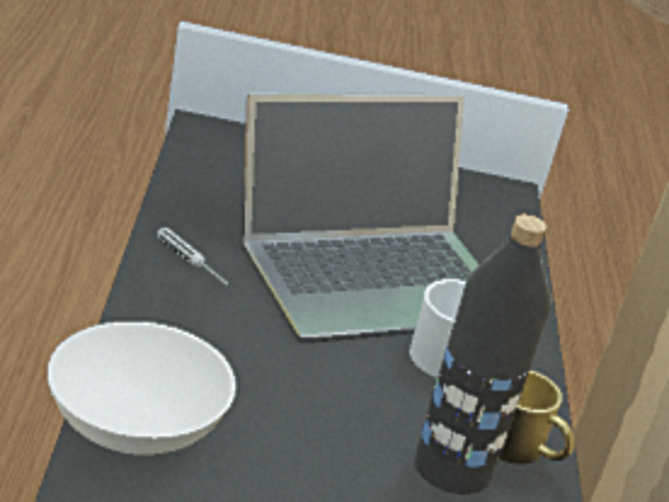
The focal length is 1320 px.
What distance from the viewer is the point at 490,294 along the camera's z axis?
126.1 cm

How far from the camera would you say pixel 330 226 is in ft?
5.71

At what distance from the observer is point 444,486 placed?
1.37 metres

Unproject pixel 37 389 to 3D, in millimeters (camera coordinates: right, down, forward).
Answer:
(-579, 271, 2611)

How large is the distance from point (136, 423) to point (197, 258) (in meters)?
0.31

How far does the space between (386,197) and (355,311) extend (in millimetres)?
216

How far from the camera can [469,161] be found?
2.01 metres

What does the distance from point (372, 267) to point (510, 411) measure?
0.41 m

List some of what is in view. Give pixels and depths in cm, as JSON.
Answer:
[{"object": "bowl", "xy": [141, 386], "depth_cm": 142.1}, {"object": "laptop", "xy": [352, 207], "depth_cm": 174.6}, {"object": "bottle", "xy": [485, 364], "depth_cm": 128.9}]

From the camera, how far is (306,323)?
156.8 cm

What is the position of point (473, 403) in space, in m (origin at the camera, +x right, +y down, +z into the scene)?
(0.140, 0.153, 1.315)

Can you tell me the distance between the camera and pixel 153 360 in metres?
1.43

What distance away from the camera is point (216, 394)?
1.39 meters

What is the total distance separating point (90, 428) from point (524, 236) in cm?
45.4

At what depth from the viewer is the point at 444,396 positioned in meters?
1.33

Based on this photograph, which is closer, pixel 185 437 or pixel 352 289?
pixel 185 437
